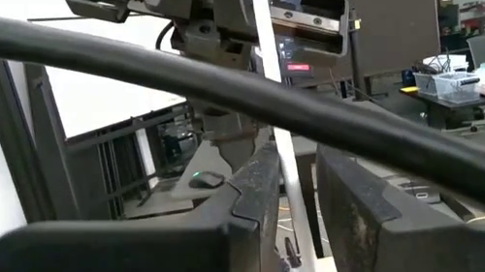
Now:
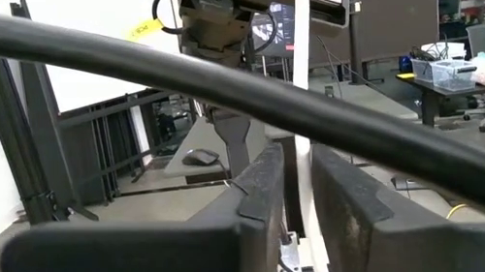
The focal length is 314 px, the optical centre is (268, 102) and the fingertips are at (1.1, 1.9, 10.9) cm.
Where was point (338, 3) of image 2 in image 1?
[335, 31]
